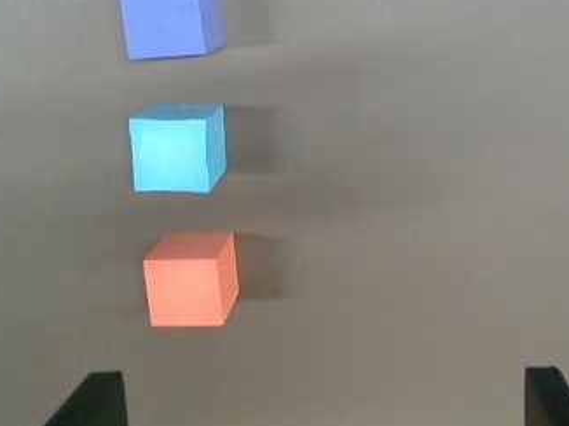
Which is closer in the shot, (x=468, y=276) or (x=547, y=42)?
(x=547, y=42)

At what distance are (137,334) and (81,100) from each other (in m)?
0.231

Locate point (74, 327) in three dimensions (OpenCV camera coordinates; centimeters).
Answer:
(-19.9, 10.7, 69.4)

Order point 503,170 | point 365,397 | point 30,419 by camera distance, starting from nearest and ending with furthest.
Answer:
point 503,170, point 365,397, point 30,419

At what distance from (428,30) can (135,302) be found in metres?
0.373

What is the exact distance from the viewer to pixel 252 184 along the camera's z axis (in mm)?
610

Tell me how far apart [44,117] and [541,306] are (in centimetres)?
47.8

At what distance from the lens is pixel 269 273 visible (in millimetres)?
640

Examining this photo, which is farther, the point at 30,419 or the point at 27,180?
the point at 30,419

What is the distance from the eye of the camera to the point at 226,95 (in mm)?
584

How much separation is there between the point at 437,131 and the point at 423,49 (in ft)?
0.236

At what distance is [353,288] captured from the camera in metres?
0.633

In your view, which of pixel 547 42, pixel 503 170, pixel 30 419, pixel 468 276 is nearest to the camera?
pixel 547 42

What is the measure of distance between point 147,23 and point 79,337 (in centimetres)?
33.4

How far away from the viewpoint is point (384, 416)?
2.225 feet

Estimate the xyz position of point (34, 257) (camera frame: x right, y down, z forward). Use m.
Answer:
(-0.231, 0.039, 0.672)

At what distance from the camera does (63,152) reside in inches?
24.71

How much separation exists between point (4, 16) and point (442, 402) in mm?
529

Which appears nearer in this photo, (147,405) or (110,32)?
(110,32)

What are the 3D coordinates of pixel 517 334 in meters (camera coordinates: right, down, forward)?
(0.218, 0.113, 0.624)

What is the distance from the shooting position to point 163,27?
1.666 ft

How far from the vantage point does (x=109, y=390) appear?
0.562 feet

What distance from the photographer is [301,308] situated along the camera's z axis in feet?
2.129
